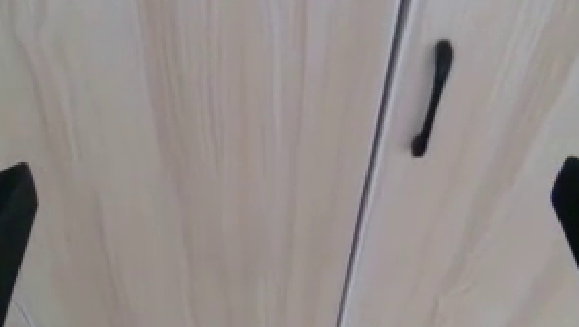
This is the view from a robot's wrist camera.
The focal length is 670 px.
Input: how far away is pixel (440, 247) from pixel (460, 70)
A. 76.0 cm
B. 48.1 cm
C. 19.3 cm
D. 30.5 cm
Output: D.
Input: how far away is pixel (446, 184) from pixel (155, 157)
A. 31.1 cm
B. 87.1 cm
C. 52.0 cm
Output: A.
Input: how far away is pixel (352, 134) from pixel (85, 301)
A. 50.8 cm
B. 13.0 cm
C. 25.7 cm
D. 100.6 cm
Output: A.
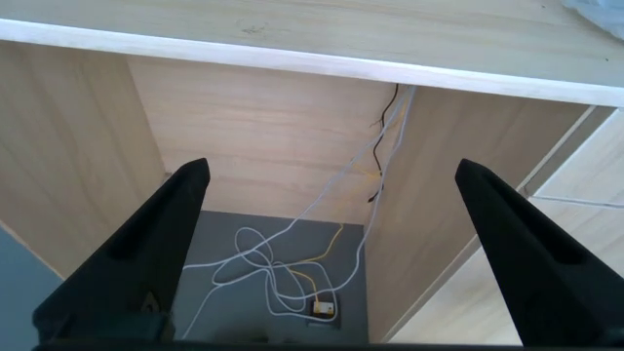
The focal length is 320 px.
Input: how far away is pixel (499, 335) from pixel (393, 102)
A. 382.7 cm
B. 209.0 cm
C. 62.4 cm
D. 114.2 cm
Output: C.
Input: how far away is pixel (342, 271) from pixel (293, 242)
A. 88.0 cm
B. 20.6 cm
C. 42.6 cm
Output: B.
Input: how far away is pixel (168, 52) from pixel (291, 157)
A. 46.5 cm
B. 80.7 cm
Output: B.
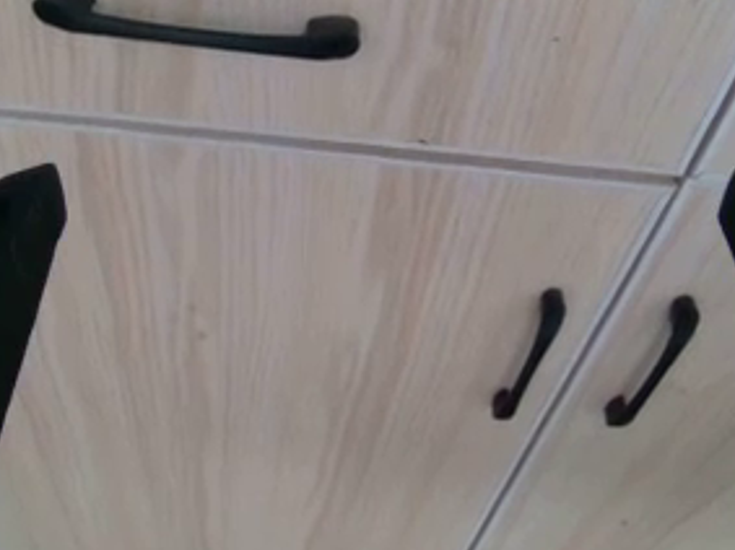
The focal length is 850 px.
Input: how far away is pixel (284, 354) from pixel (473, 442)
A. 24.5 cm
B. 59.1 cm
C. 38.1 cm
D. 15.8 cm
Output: D.
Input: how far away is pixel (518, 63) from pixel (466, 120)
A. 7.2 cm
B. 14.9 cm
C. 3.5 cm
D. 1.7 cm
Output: C.
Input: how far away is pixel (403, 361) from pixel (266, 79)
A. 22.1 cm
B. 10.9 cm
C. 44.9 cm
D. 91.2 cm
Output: A.
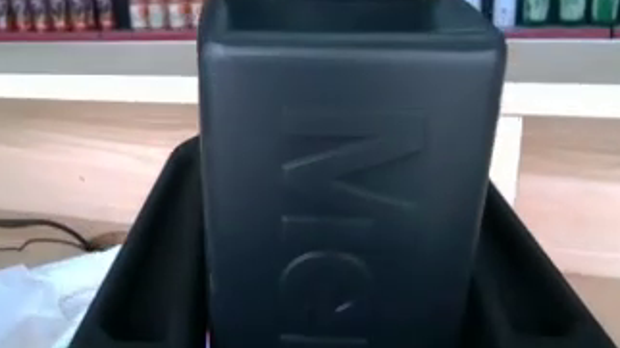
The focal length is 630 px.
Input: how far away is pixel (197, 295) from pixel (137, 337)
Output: 1.0 cm
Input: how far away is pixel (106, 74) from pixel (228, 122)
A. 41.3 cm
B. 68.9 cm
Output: A.
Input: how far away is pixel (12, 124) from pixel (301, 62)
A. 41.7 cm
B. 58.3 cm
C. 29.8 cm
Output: B.
